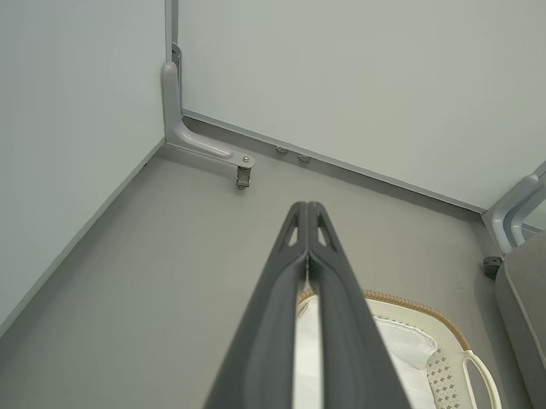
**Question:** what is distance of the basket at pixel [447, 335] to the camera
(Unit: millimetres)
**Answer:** Approx. 418 mm.

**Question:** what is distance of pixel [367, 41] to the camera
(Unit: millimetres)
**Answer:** Approx. 537 mm.

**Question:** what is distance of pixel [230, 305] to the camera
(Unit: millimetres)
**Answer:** Approx. 518 mm.

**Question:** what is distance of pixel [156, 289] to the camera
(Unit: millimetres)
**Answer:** Approx. 511 mm.

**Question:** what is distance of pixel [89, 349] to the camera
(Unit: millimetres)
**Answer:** Approx. 432 mm.

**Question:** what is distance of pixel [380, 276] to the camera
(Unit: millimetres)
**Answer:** Approx. 631 mm.

